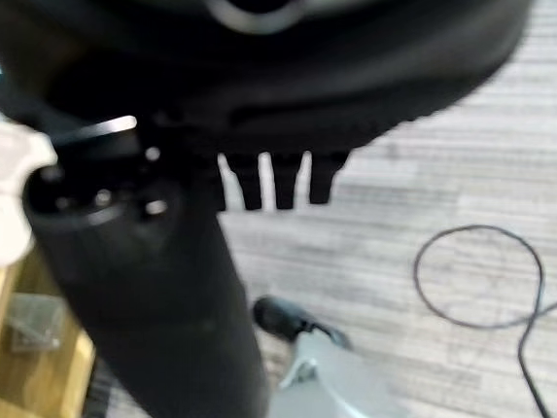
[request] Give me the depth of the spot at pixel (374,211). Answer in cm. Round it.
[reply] 50 cm
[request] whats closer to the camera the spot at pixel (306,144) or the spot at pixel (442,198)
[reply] the spot at pixel (306,144)
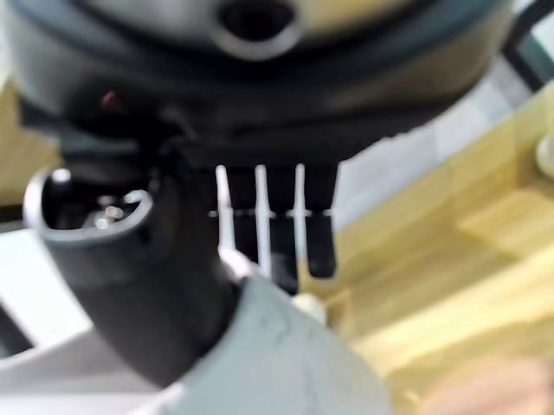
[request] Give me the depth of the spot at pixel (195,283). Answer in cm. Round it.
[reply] 7 cm
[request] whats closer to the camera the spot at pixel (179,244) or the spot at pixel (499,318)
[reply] the spot at pixel (179,244)
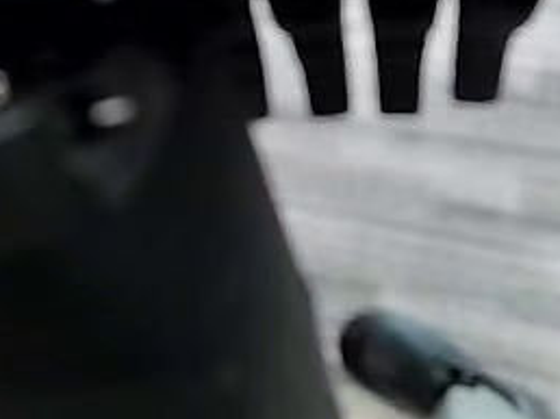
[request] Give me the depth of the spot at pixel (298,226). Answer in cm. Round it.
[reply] 57 cm
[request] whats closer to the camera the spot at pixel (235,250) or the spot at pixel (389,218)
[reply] the spot at pixel (235,250)
